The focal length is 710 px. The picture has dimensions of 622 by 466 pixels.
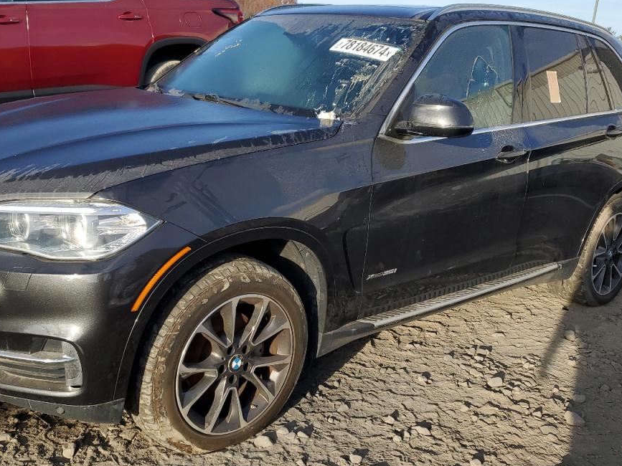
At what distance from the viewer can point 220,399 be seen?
2.77 metres

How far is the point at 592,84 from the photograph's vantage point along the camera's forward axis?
4.41 m

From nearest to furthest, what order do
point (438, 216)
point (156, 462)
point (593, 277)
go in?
point (156, 462) < point (438, 216) < point (593, 277)

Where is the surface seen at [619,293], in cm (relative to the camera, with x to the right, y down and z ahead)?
(222, 44, 527)

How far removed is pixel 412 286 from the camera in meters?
3.37

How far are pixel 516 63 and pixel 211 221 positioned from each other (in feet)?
7.05

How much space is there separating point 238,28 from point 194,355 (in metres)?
2.32

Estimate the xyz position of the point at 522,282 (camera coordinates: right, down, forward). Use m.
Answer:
(1.18, 0.28, 4.06)

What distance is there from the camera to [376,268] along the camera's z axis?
315 cm

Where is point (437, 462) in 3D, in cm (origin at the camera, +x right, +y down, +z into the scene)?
(52, 95, 297)

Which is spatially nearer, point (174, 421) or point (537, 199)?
point (174, 421)

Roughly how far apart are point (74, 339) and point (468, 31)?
2.44 meters

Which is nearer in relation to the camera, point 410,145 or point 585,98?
point 410,145

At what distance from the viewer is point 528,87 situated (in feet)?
12.8

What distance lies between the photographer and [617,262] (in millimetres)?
4955

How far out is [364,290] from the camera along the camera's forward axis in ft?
10.3

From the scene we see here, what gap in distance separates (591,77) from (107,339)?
3.42m

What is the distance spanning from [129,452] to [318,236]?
3.76 ft

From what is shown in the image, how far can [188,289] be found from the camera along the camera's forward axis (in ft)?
8.33

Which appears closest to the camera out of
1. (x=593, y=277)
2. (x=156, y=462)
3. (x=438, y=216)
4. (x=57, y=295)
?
(x=57, y=295)

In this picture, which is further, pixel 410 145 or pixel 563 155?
pixel 563 155

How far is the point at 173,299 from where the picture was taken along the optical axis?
8.28 feet

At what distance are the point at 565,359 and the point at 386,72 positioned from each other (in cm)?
197
